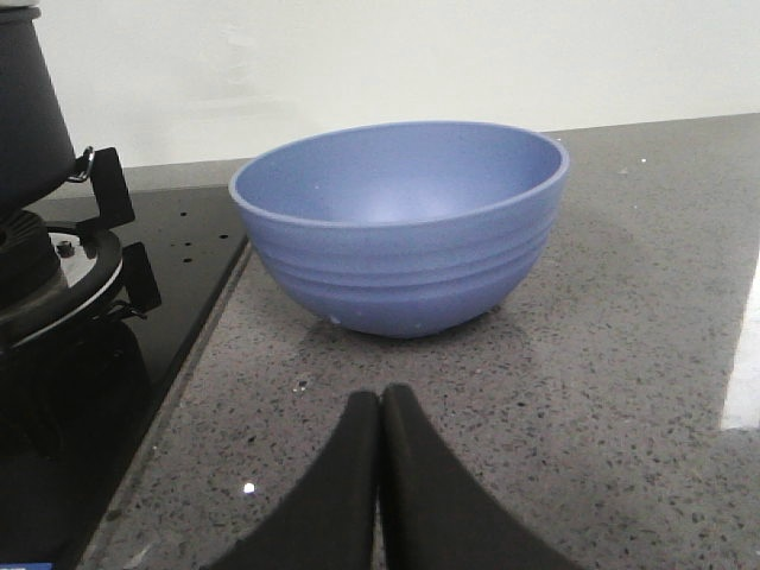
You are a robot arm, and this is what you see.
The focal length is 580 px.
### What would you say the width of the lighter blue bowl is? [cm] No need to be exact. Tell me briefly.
12 cm

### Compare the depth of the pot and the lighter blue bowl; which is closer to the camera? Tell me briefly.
That would be the lighter blue bowl.

